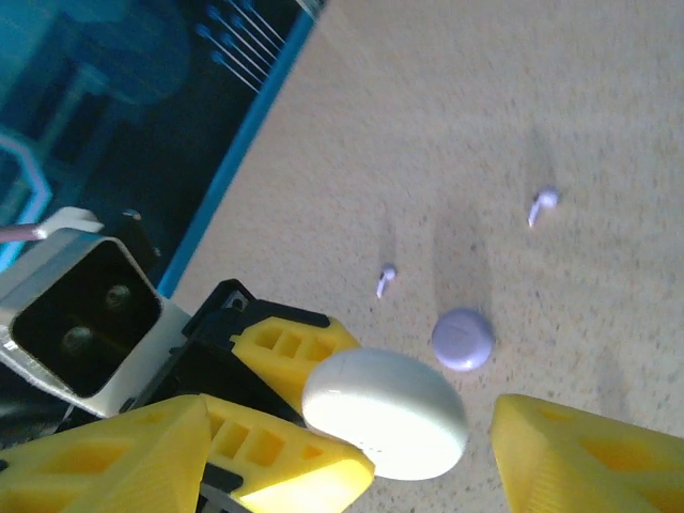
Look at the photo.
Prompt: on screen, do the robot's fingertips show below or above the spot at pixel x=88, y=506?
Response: above

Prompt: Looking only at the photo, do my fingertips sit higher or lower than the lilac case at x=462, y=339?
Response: lower

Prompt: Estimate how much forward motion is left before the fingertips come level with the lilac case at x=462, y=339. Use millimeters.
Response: approximately 197 mm

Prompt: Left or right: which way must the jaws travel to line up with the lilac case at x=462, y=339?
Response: right

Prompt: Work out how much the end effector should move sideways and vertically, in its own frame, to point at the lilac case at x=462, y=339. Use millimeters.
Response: right by 90 mm, down by 127 mm

